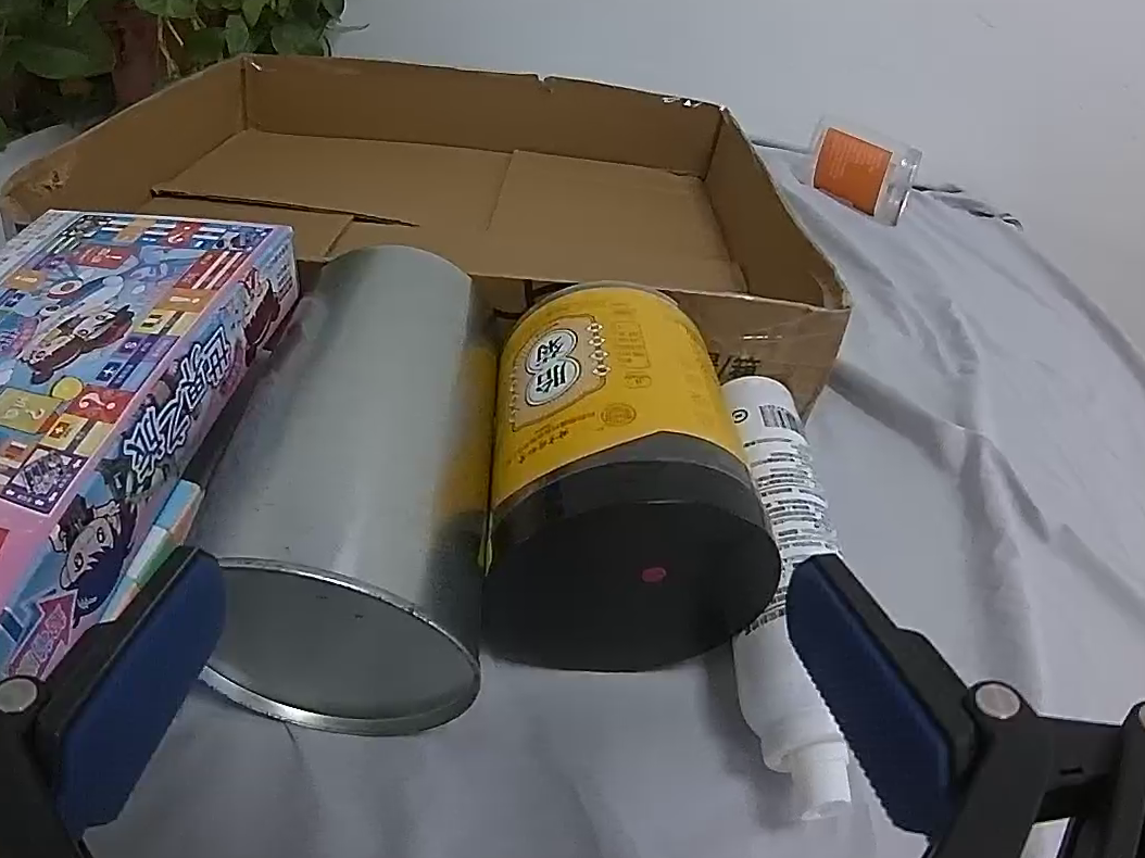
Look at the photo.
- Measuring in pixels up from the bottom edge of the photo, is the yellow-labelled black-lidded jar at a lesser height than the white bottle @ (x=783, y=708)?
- No
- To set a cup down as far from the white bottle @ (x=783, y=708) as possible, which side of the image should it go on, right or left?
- Left
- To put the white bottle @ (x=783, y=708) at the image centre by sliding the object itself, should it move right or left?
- Left
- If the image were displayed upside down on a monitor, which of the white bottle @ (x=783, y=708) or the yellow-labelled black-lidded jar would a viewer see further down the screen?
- The yellow-labelled black-lidded jar
